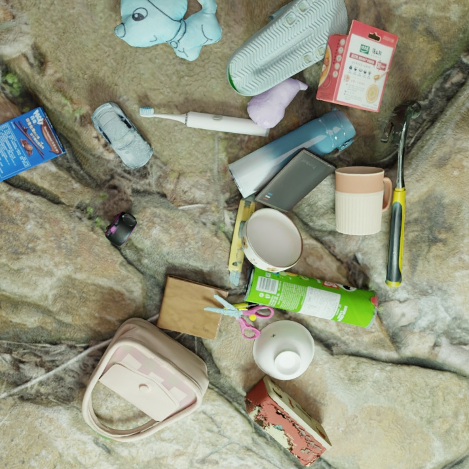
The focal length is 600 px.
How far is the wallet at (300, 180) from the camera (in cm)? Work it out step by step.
Edge pixels: (270, 207), (320, 157)
True size across the view ≈ 11.9 cm
Apparent size = √((320 - 270)² + (207 - 157)²) = 71 px
Distance = focal length · true size / apparent size = 600 · 11.9 / 71 = 100.6 cm
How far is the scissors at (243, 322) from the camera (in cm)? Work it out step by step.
Edge pixels: (207, 307), (255, 339)
True size across the view ≈ 10.5 cm
Apparent size = √((255 - 207)² + (339 - 307)²) = 58 px
Distance = focal length · true size / apparent size = 600 · 10.5 / 58 = 108.6 cm
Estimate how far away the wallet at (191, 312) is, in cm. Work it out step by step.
Edge pixels: (162, 301), (221, 316)
True size across the view ≈ 11.2 cm
Apparent size = √((221 - 162)² + (316 - 301)²) = 61 px
Distance = focal length · true size / apparent size = 600 · 11.2 / 61 = 110.2 cm
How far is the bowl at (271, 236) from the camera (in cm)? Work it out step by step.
Edge pixels: (270, 208), (270, 271)
True size across the view ≈ 11.1 cm
Apparent size = 271 - 208 = 63 px
Distance = focal length · true size / apparent size = 600 · 11.1 / 63 = 105.7 cm
